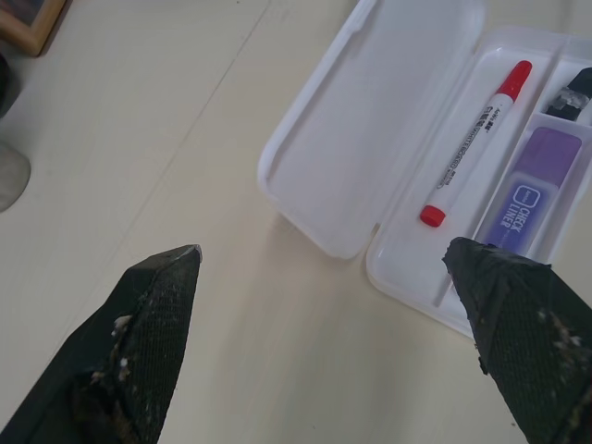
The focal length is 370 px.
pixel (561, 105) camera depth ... 22.8 cm
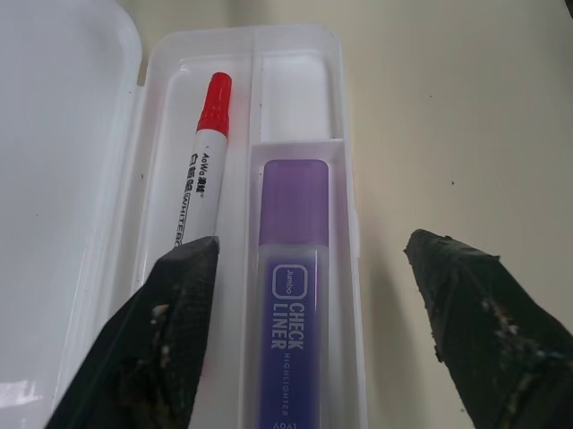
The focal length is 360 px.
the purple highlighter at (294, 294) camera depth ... 12.1 cm
